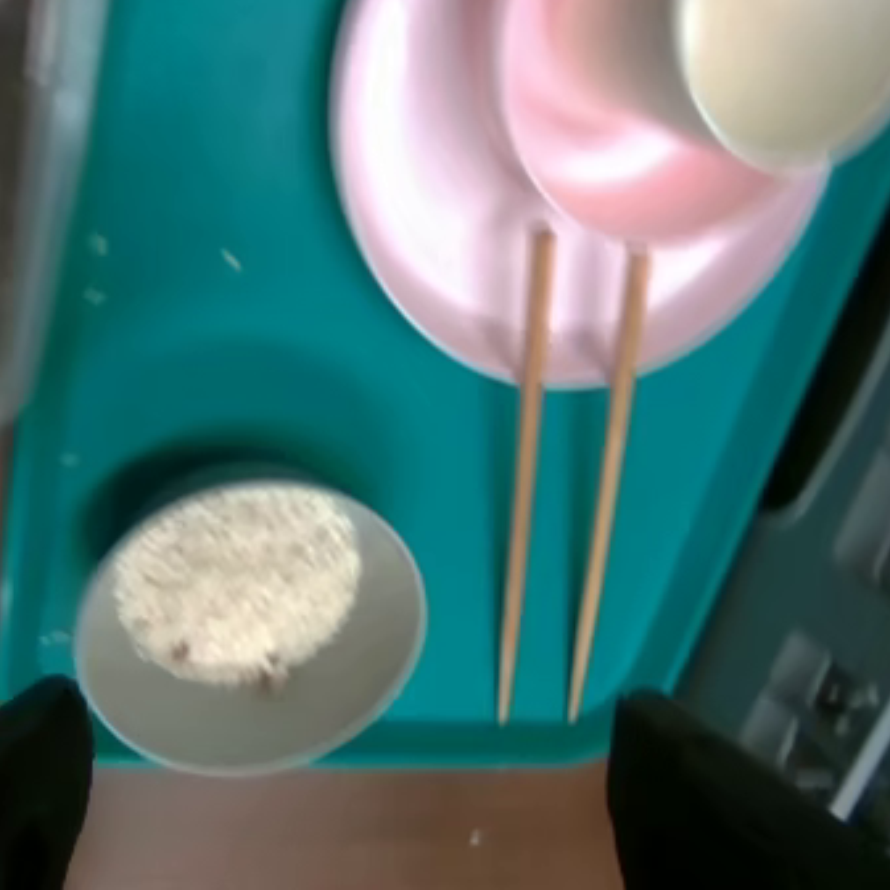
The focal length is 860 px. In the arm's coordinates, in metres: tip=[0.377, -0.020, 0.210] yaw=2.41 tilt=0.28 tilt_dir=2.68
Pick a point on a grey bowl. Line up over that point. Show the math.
Grey bowl: pixel (207, 730)
Spot straight below the gripper: (181, 287)
Offset right in the picture ≈ -0.003 m
Offset up in the picture ≈ -0.161 m
Picture right, in the arm's axes = (cos(yaw), sin(yaw)) = (cos(2.41), sin(2.41)) = (-0.744, 0.668)
Picture up, in the arm's axes = (-sin(yaw), cos(yaw)) = (-0.668, -0.744)
Move = offset right · picture right + offset up · picture up = -0.003 · (-0.744, 0.668) + (-0.161) · (-0.668, -0.744) = (0.110, 0.118) m
New position = tip + move = (0.377, -0.020) + (0.110, 0.118) = (0.487, 0.098) m
Distance to move = √(0.110² + 0.118²) = 0.161 m
Already lined up (within 0.02 m)? 0.161 ≥ 0.02, so no
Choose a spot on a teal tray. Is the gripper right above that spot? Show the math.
Teal tray: pixel (236, 349)
Spot straight below the gripper: (181, 287)
Offset right in the picture ≈ 0.018 m
Offset up in the picture ≈ -0.023 m
Picture right, in the arm's axes = (cos(yaw), sin(yaw)) = (cos(2.41), sin(2.41)) = (-0.744, 0.668)
Picture up, in the arm's axes = (-sin(yaw), cos(yaw)) = (-0.668, -0.744)
Move = offset right · picture right + offset up · picture up = 0.018 · (-0.744, 0.668) + (-0.023) · (-0.668, -0.744) = (0.002, 0.029) m
New position = tip + move = (0.377, -0.020) + (0.002, 0.029) = (0.379, 0.009) m
Distance to move = √(0.002² + 0.029²) = 0.029 m
Lined up (within 0.02 m)? 0.029 ≥ 0.02, so no
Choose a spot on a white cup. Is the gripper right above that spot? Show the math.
White cup: pixel (753, 40)
Spot straight below the gripper: (181, 287)
Offset right in the picture ≈ 0.173 m
Offset up in the picture ≈ 0.079 m
Picture right, in the arm's axes = (cos(yaw), sin(yaw)) = (cos(2.41), sin(2.41)) = (-0.744, 0.668)
Picture up, in the arm's axes = (-sin(yaw), cos(yaw)) = (-0.668, -0.744)
Move = offset right · picture right + offset up · picture up = 0.173 · (-0.744, 0.668) + 0.079 · (-0.668, -0.744) = (-0.181, 0.057) m
New position = tip + move = (0.377, -0.020) + (-0.181, 0.057) = (0.196, 0.037) m
Distance to move = √((-0.181)² + 0.057²) = 0.190 m
Lined up (within 0.02 m)? 0.190 ≥ 0.02, so no
